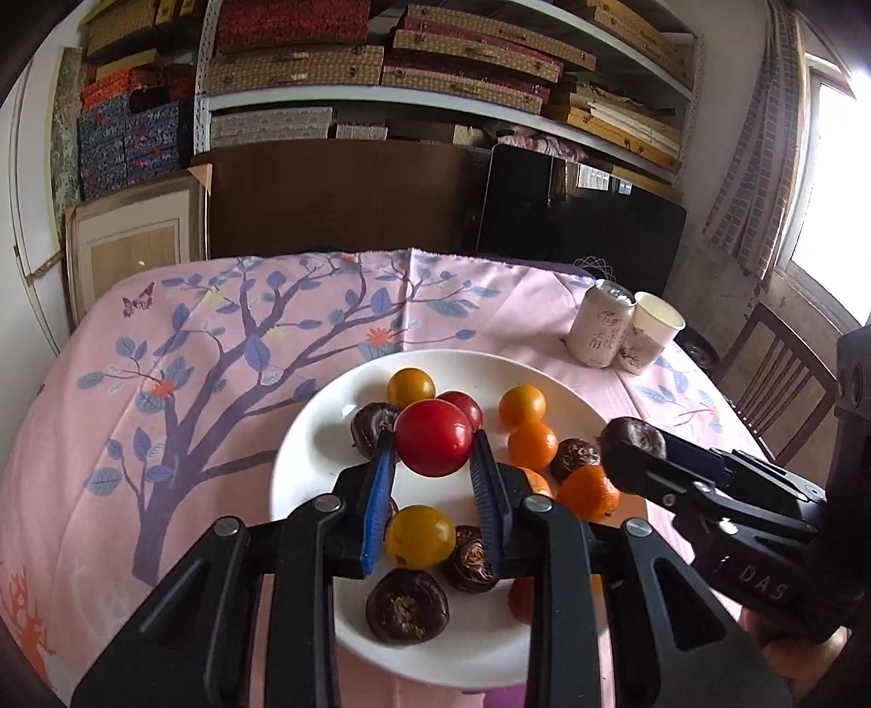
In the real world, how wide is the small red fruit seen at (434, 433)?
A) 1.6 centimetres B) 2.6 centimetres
B
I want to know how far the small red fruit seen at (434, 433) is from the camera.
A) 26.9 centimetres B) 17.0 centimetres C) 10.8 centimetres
C
